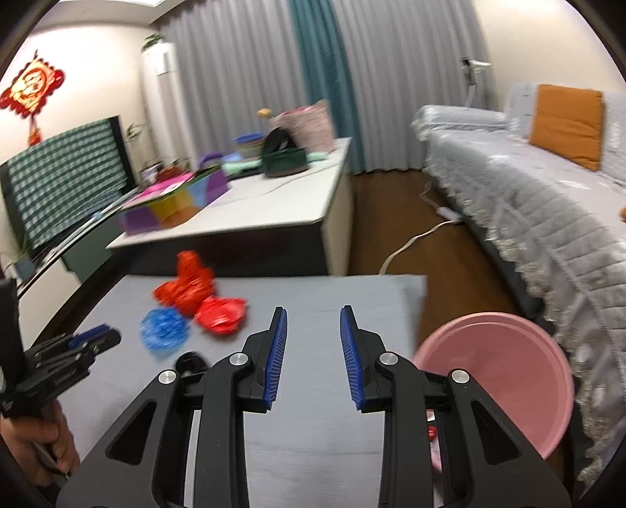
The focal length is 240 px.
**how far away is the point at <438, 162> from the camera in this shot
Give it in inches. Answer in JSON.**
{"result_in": 46.3}

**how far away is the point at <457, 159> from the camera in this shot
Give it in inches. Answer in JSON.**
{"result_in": 35.5}

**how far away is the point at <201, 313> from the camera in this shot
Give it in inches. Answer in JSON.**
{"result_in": 12.3}

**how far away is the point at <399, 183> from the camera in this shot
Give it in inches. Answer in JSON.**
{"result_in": 66.7}

